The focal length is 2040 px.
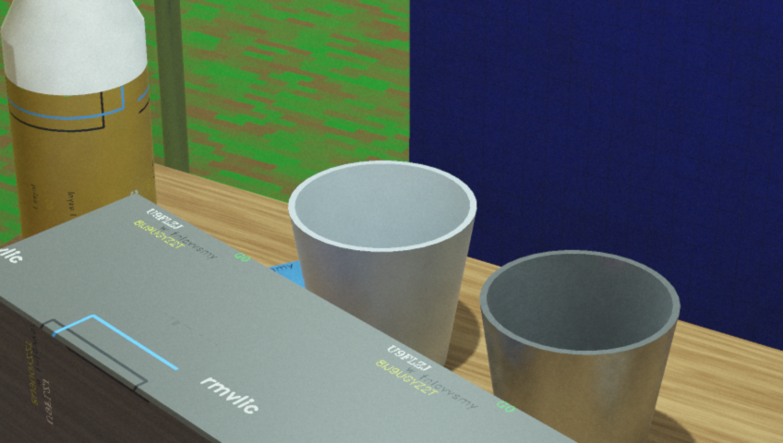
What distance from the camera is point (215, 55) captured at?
291.0cm

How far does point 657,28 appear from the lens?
52.89 inches

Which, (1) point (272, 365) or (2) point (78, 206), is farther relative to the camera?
(2) point (78, 206)

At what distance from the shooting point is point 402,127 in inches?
106.67

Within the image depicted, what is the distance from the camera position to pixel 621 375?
847 millimetres

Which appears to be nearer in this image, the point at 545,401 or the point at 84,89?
the point at 545,401

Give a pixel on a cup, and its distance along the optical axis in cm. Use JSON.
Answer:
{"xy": [387, 219], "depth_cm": 100.2}

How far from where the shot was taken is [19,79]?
0.973 m

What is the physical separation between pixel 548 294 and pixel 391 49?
6.675 ft

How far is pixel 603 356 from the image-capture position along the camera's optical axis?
83.8cm

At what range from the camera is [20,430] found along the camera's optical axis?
0.500 m

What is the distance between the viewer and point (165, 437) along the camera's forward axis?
1.469ft

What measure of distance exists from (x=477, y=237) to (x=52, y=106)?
1.900 ft

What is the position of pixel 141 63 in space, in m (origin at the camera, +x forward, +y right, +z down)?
(0.987, -0.121, -0.077)

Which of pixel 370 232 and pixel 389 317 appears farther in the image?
pixel 370 232

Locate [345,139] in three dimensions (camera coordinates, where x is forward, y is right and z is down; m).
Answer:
(2.679, -0.060, -0.107)

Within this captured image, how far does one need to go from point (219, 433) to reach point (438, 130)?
1.050 meters

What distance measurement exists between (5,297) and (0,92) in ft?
7.785
